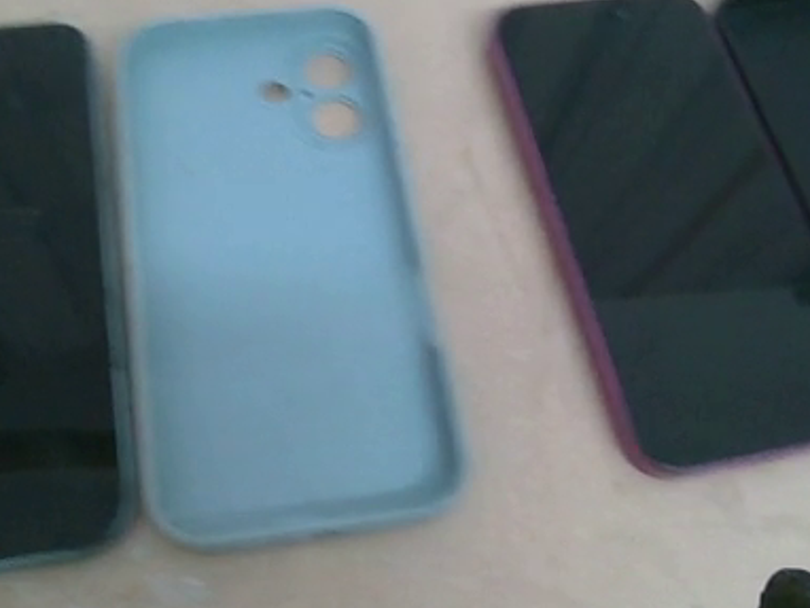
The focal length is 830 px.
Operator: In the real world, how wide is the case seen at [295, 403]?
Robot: about 2.9 inches
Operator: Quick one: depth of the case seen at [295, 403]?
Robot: about 7.8 inches
